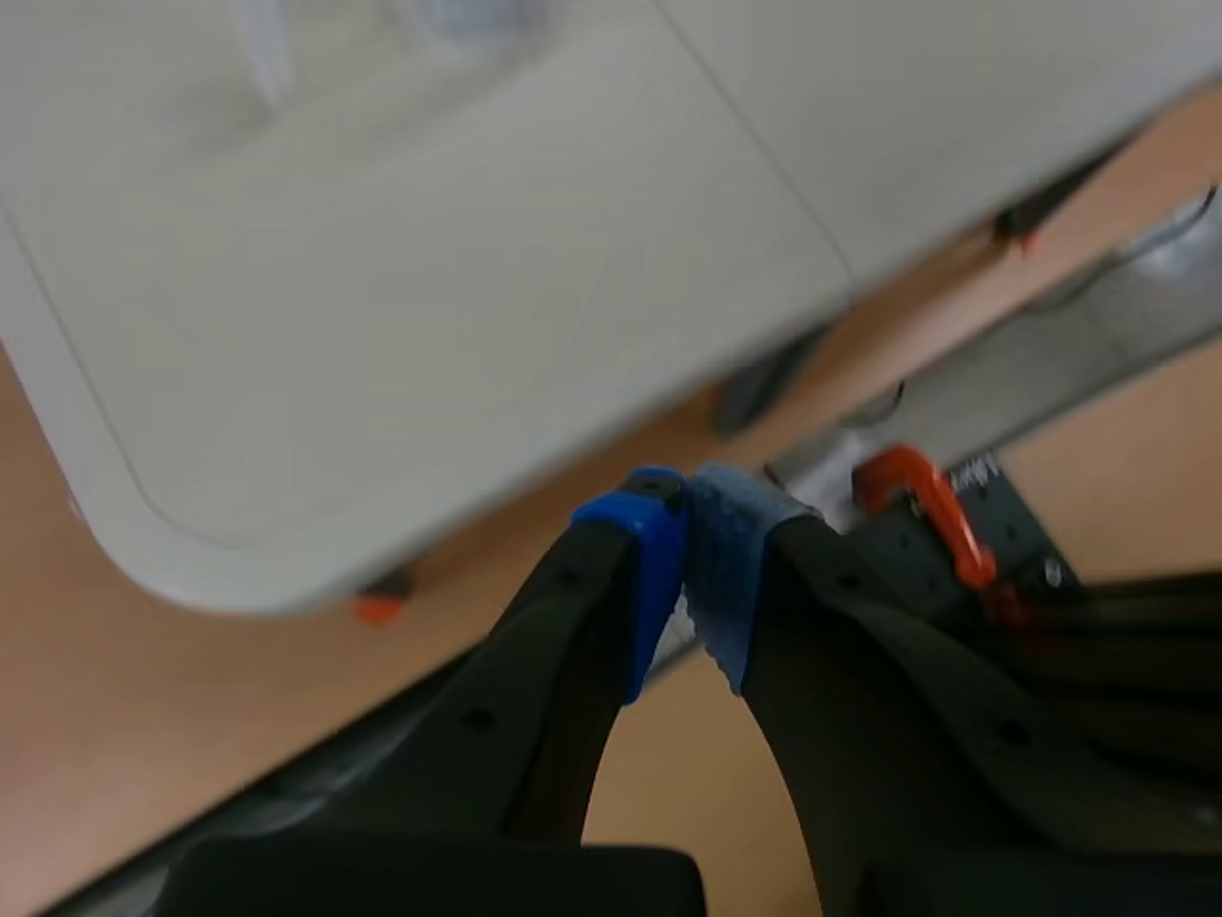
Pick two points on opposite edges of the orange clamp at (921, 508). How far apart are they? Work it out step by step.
Actual size ≈ 10.5 cm
Edges: (871, 458), (993, 580)
Size in pixels = √((993 - 871)² + (580 - 458)²) = 173 px
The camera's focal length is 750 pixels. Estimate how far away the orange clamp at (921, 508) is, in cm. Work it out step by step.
Depth = focal length · actual size / size in pixels = 750 · 10.5 / 173 = 45.5 cm
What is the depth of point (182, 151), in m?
0.28
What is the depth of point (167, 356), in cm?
26.2
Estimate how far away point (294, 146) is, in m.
0.28
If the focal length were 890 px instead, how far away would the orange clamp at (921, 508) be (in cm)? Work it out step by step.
Depth = focal length · actual size / size in pixels = 890 · 10.5 / 173 = 54.0 cm
